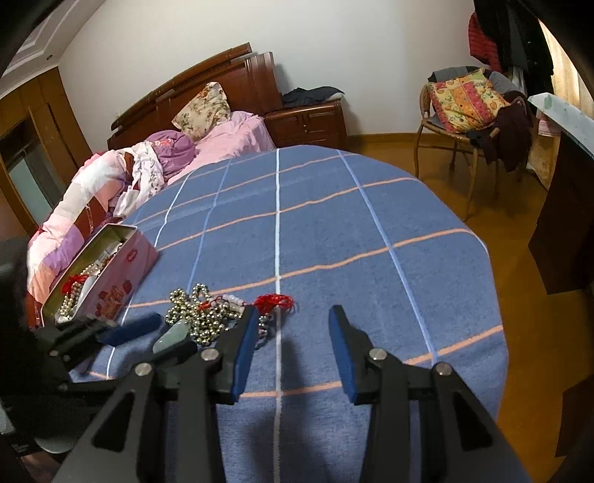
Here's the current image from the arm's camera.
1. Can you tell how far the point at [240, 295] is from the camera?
18.3 cm.
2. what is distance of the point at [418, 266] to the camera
14.5 cm.
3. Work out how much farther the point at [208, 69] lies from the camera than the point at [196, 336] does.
111.1 cm.
